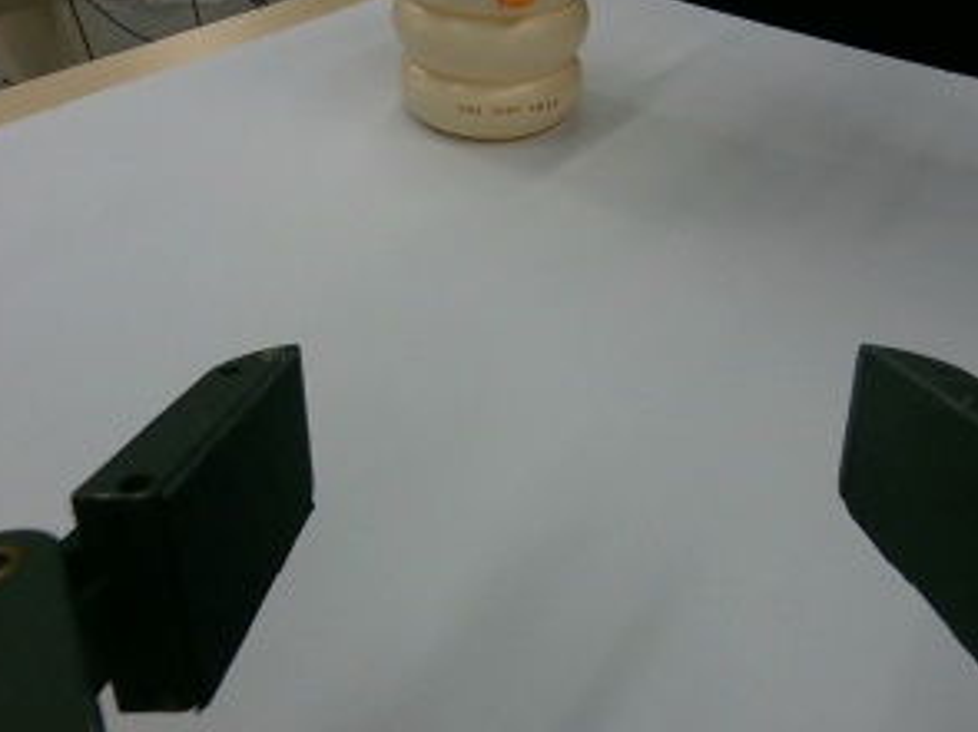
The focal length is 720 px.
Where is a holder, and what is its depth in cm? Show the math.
Pixel: (492, 38)
Opposite edges: (399, 39), (585, 39)
Span in pixels = 585 − 399 = 186 px
Actual span ≈ 9.4 cm
Distance from the camera = focal length × actual span / span in pixels = 720 × 9.4 / 186 = 36.4 cm
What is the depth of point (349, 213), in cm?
33.6
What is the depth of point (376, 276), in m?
0.303
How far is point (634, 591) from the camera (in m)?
0.205
